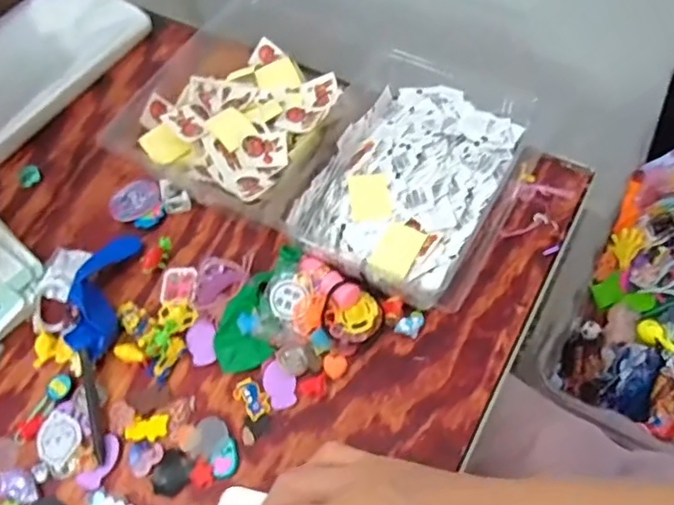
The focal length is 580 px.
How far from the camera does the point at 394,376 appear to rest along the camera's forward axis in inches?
16.69

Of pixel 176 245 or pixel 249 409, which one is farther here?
pixel 176 245

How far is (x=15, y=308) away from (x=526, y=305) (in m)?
0.396

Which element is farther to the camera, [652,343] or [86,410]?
[652,343]

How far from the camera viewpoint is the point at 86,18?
0.611 m

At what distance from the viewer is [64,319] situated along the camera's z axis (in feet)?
1.520

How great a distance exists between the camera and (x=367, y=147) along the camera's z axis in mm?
497

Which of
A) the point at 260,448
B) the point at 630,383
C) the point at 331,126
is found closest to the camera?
the point at 260,448

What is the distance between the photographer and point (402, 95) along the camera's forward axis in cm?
53.4

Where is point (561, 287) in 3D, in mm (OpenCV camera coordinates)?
(246, 38, 637)

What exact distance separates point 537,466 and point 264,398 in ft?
0.737

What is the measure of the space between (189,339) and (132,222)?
127mm

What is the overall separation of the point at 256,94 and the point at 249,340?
23.3 centimetres

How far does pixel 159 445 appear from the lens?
0.411m

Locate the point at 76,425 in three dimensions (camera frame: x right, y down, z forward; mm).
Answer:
(-188, 125, 422)

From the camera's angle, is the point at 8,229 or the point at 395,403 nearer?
the point at 395,403

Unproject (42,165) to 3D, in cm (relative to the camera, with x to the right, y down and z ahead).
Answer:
(-27.5, -8.1, 54.8)

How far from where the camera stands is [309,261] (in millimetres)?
459

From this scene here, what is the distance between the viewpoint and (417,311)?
17.44 inches

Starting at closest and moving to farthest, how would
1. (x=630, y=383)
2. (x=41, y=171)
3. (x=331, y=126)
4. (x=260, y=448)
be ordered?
(x=260, y=448)
(x=331, y=126)
(x=41, y=171)
(x=630, y=383)

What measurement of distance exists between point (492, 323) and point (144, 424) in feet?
0.870

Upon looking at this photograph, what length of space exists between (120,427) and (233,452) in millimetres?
85

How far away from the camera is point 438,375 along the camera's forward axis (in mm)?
420
